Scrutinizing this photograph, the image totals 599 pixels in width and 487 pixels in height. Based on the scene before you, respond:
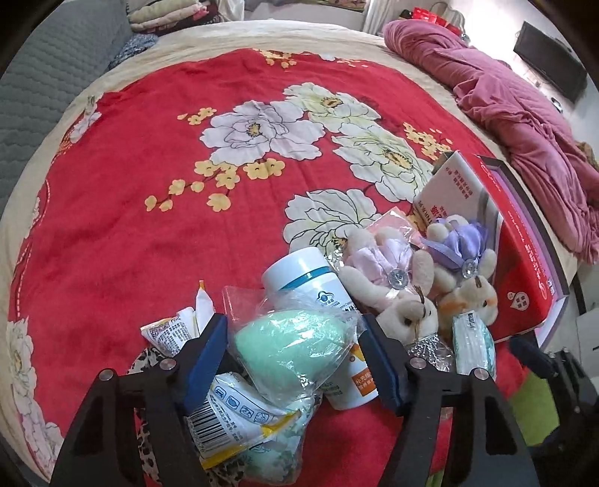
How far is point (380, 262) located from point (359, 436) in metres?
0.13

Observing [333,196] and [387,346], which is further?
[333,196]

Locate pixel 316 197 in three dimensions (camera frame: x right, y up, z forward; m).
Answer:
(0.020, 0.057, 0.215)

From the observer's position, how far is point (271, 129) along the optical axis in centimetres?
26.8

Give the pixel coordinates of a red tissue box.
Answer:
[524,270]

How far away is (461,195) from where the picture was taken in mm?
167

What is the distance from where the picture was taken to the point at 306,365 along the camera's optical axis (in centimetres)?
9.5

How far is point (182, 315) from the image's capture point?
12.9 centimetres

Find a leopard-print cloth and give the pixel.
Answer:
(144, 442)

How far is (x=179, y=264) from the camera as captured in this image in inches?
6.72

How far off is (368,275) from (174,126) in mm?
316

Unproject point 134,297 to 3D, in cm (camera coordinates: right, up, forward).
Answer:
(-13.0, -3.3, 15.1)

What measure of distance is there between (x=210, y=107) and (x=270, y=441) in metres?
0.40

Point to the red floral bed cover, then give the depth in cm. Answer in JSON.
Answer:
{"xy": [150, 206], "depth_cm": 19.3}

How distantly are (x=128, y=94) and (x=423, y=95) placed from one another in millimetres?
683

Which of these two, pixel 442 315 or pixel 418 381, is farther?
pixel 442 315

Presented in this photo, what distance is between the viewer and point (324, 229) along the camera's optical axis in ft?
0.66

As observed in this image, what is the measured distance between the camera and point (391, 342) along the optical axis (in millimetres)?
86

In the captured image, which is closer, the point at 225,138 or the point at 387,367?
the point at 387,367

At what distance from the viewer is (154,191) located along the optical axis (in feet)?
0.67
